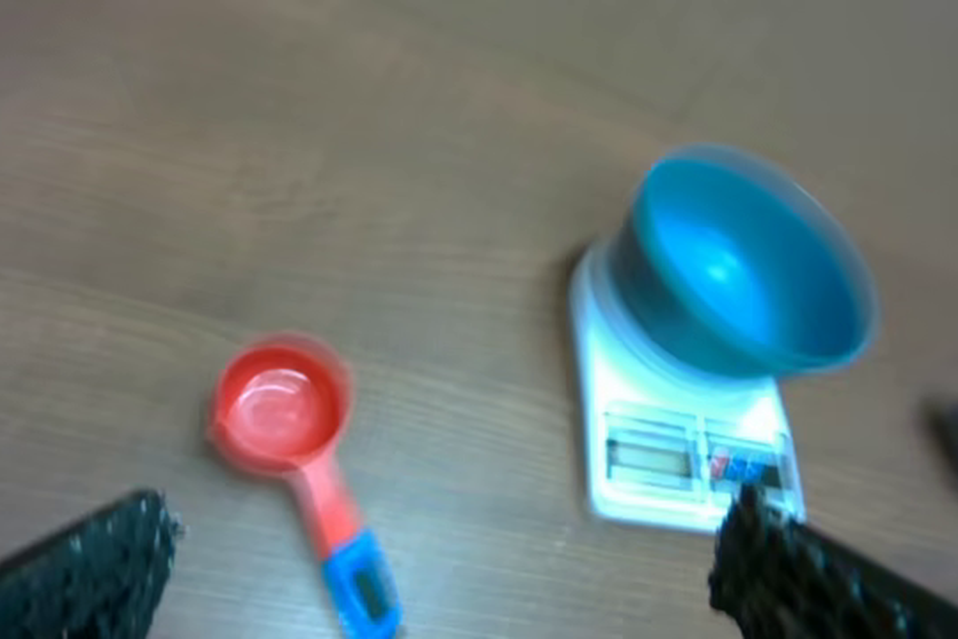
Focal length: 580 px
Along where the gripper points, the separation between its tips and the white scale at pixel (687, 426) is 23.3 cm.
From the hand's current position, the blue bowl at pixel (738, 268) is to the right.
Relative to the gripper, the white scale at pixel (687, 426) is on the right.
Along where the gripper points, the separation between its tips and the blue bowl at pixel (738, 268) is 34.1 cm.
